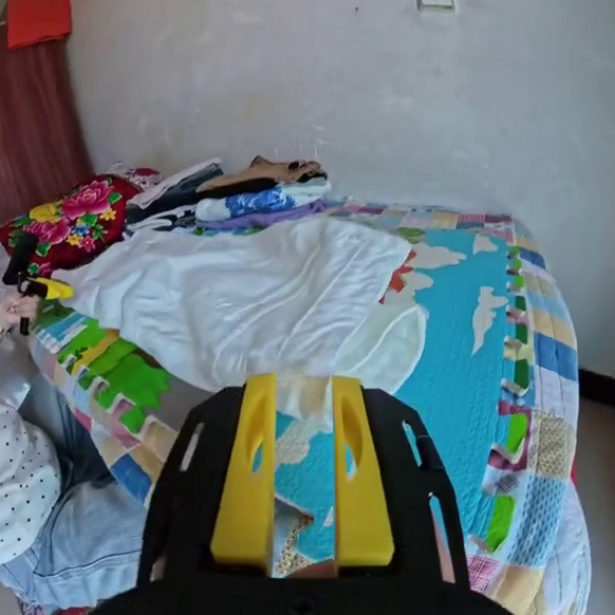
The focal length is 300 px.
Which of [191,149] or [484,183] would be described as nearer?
[484,183]

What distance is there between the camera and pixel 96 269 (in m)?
1.070

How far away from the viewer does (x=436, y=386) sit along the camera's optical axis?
0.383 meters

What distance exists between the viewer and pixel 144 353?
0.538 metres

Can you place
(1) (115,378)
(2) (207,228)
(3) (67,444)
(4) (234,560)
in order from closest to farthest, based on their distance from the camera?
(4) (234,560), (1) (115,378), (3) (67,444), (2) (207,228)

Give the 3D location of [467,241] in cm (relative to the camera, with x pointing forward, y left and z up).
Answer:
(83.9, -47.6, 21.9)

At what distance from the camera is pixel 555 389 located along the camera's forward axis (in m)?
0.370

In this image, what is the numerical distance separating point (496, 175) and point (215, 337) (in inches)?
51.86

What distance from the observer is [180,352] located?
1.657 ft

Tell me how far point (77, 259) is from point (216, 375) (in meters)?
1.340

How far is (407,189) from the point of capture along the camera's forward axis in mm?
1323

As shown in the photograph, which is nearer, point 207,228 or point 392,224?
point 392,224

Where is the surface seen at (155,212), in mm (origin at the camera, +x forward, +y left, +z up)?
(1316, 704, 478)

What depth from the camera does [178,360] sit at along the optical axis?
489 millimetres

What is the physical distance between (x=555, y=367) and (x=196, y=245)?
1.039 m

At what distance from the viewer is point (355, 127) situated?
1257mm

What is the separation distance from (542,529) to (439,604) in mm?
337

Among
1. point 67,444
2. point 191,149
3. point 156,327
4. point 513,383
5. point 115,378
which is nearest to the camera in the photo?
point 513,383

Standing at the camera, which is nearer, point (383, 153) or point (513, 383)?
point (513, 383)

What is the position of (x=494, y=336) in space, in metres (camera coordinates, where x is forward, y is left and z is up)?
(0.460, -0.321, -0.035)

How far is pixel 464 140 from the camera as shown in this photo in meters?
1.101

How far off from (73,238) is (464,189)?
185.6 centimetres

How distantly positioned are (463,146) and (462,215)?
12.22 inches
